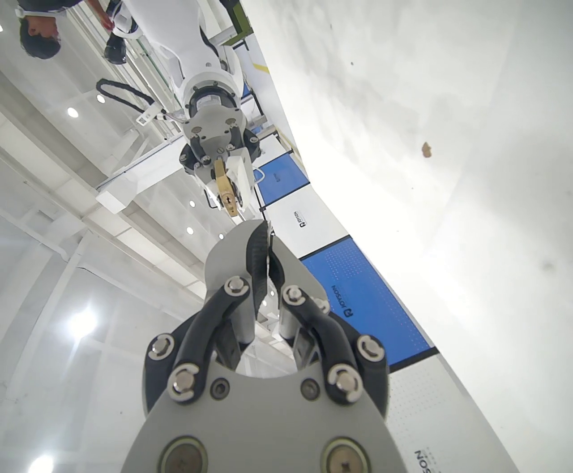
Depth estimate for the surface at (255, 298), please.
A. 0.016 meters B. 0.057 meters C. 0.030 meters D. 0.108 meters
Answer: D. 0.108 meters
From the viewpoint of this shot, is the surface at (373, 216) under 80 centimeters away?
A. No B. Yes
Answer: B. Yes
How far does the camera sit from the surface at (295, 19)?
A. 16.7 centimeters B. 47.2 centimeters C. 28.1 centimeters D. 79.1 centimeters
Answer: C. 28.1 centimeters
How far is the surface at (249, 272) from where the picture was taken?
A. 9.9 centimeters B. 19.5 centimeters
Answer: A. 9.9 centimeters
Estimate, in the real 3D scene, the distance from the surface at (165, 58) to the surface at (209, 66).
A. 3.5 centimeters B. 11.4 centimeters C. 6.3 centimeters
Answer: C. 6.3 centimeters
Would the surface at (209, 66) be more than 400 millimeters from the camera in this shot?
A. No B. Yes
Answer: A. No
